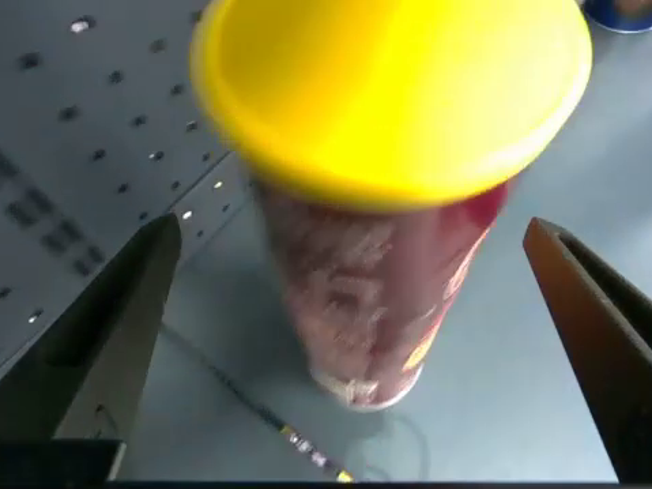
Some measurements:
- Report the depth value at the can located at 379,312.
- Its depth is about 12.2 cm.
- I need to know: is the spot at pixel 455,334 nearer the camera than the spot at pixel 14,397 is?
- no
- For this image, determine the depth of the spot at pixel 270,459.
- Looks like 23.5 cm.
